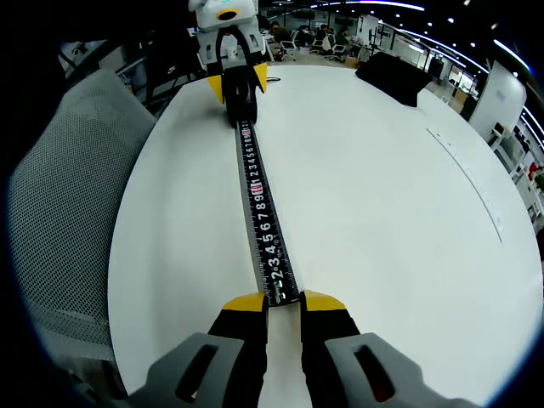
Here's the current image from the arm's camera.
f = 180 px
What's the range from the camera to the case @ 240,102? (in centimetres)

21.0 cm

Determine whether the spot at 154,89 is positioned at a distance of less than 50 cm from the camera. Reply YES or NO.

NO

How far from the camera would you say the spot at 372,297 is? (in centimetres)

12.0 cm

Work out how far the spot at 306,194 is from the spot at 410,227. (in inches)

4.7 in

